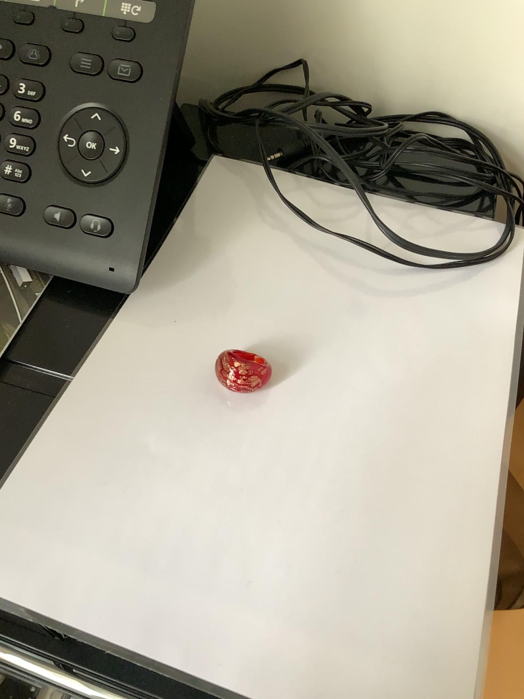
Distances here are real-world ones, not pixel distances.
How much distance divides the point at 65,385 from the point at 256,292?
12 centimetres

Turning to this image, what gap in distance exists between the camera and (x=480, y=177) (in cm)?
39

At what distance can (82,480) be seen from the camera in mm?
266

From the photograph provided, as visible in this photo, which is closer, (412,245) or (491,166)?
(412,245)

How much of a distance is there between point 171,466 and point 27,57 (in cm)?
23

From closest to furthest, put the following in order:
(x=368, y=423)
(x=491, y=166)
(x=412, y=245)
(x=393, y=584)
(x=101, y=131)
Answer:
1. (x=393, y=584)
2. (x=368, y=423)
3. (x=101, y=131)
4. (x=412, y=245)
5. (x=491, y=166)

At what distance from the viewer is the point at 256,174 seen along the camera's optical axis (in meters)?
0.40

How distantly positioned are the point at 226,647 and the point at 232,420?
10 centimetres

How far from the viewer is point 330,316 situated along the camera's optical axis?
0.33 meters

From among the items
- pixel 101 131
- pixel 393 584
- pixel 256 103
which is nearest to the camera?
pixel 393 584

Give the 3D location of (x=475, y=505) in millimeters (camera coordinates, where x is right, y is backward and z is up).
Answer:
(94, -258, -72)

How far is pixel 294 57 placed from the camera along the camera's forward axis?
447mm

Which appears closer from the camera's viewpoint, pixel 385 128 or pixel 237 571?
pixel 237 571

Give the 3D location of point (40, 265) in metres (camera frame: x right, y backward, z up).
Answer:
(-0.13, -0.34, 0.05)

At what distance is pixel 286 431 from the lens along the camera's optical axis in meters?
0.28

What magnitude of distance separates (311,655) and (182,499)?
0.08m

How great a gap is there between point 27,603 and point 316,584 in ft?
0.39

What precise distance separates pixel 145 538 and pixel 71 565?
31 mm

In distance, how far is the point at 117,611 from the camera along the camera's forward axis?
233 millimetres

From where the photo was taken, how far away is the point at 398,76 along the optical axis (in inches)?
16.7

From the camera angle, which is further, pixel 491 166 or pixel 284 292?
pixel 491 166

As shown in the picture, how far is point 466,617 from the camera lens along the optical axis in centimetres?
23

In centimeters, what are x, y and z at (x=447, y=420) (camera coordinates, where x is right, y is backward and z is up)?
(9, -28, -4)
